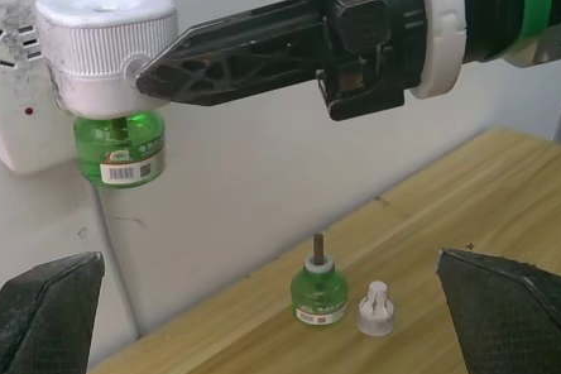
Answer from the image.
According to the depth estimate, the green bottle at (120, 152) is 8.4 in from the camera.
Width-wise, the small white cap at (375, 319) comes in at 1.0 in.
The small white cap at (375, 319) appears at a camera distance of 14.8 in.
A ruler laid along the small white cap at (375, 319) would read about 1.6 in.
